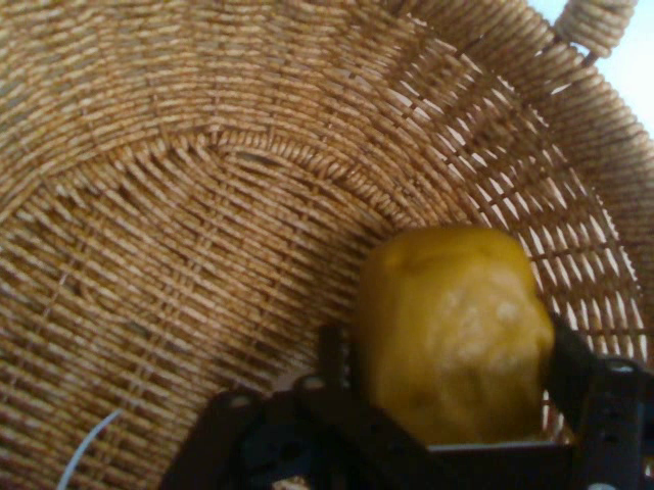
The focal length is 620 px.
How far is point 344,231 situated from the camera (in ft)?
0.714

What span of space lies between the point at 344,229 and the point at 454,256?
5.1 centimetres

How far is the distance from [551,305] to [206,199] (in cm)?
12.3

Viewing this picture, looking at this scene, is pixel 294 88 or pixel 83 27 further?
pixel 294 88

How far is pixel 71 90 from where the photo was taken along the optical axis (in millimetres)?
189

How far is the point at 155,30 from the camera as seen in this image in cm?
18.8

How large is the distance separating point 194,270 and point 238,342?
0.028m

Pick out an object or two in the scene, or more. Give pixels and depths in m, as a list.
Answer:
- yellow-brown potato (449, 328): 0.169 m

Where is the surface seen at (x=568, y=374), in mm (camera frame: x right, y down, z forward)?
(62, 34, 161)

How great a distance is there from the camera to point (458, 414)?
0.166 m

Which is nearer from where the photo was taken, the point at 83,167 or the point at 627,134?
the point at 627,134

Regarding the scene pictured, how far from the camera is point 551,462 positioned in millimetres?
109

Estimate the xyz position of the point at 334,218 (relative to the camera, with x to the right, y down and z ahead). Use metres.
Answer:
(0.002, -0.009, 0.217)

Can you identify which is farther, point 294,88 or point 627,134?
point 294,88

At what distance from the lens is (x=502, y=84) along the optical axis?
18.8 centimetres

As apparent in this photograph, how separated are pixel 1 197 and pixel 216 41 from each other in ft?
0.266

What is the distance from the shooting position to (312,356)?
0.683 ft

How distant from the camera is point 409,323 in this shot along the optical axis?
0.171 m
